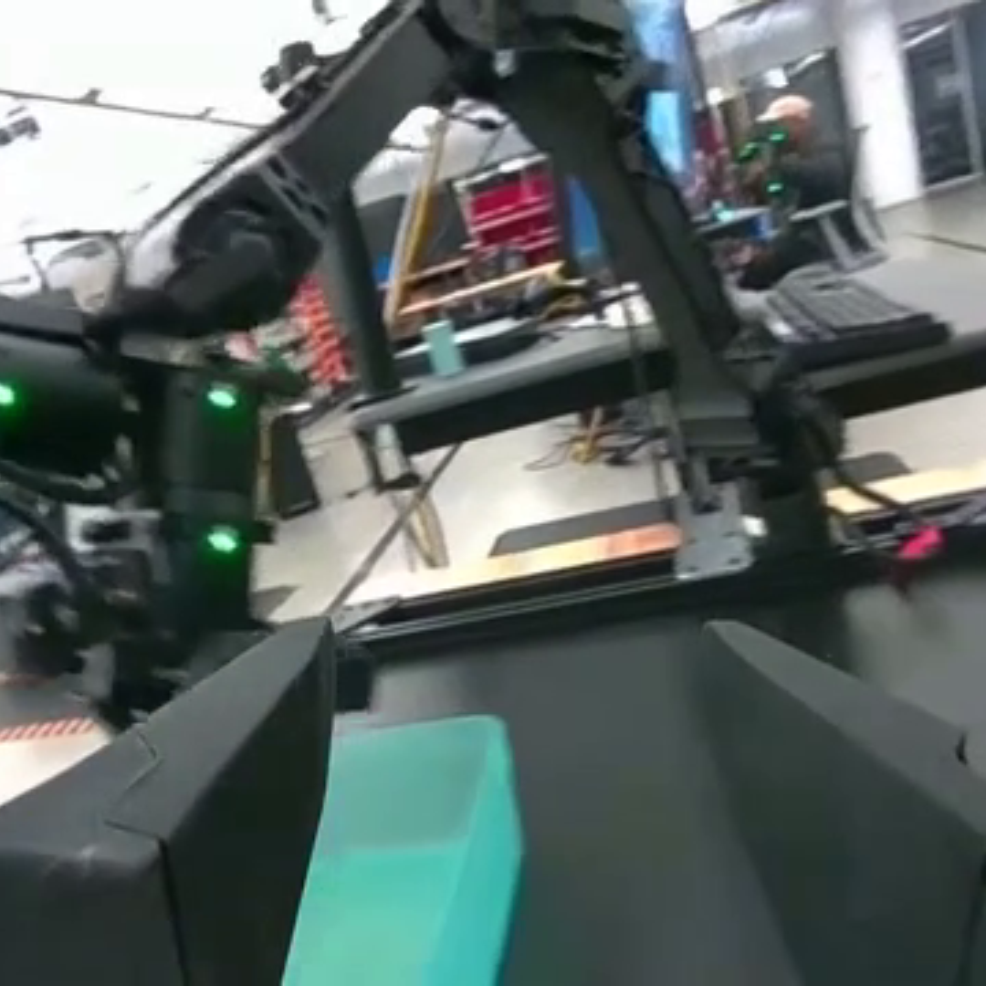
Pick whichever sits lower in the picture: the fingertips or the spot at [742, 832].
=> the spot at [742, 832]
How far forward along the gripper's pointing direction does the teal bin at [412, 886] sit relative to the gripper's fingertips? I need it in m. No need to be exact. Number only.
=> 0.25
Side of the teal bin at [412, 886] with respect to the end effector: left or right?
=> left
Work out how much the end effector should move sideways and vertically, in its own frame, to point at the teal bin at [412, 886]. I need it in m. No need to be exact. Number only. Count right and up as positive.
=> [-0.03, -0.27]
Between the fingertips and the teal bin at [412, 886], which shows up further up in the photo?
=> the fingertips
